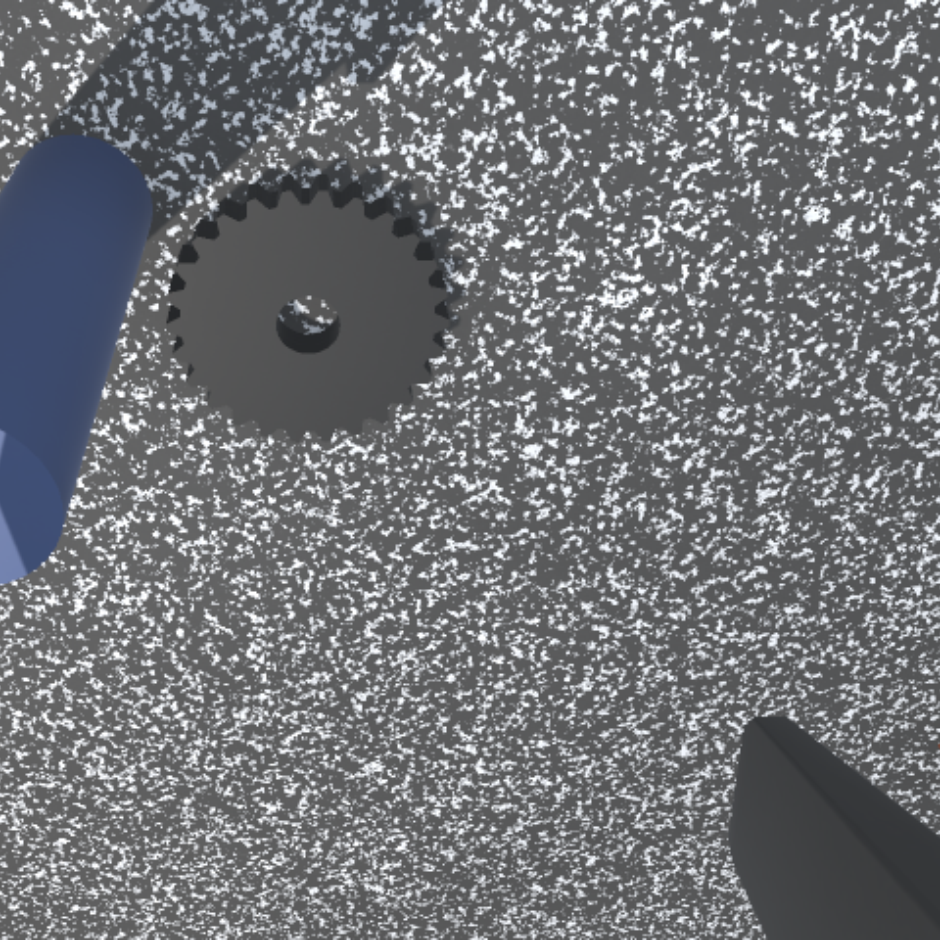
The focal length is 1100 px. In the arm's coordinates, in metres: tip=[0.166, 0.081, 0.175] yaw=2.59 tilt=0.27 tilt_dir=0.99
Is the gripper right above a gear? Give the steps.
Gear: at (290, 265)
Where the gripper would land: (312, 291)
Error right in the picture: about -0.003 m
Error up in the picture: about 0.009 m
Picture right, in the arm's axes = (cos(yaw), sin(yaw)) = (cos(2.59), sin(2.59)) = (-0.852, 0.524)
Picture up, in the arm's axes = (-sin(yaw), cos(yaw)) = (-0.524, -0.852)
Move = error right * picture right + error up * picture up = -0.003 * (-0.852, 0.524) + 0.009 * (-0.524, -0.852) = (-0.002, -0.009) m
Target = tip + move = (0.166, 0.081) + (-0.002, -0.009) = (0.164, 0.072) m
Length of the move = sqrt((-0.002)^2 + (-0.009)^2) = 0.009 m
Lined up (within 0.02 m)? 0.009 < 0.02, so yes
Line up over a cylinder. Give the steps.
Cylinder: at (2, 376)
Where the gripper would land: (312, 291)
Error right in the picture: about -0.033 m
Error up in the picture: about 0.028 m (measured in the arm's xy plane; from this camera angle, the point appears below the landing spot)
Picture right, in the arm's axes = (cos(yaw), sin(yaw)) = (cos(2.59), sin(2.59)) = (-0.852, 0.524)
Picture up, in the arm's axes = (-sin(yaw), cos(yaw)) = (-0.524, -0.852)
Move = error right * picture right + error up * picture up = -0.033 * (-0.852, 0.524) + 0.028 * (-0.524, -0.852) = (0.013, -0.041) m
Target = tip + move = (0.166, 0.081) + (0.013, -0.041) = (0.179, 0.040) m
Length of the move = sqrt(0.013^2 + (-0.041)^2) = 0.043 m
Lined up to begin with (within 0.02 m)? 0.043 >= 0.02, so no
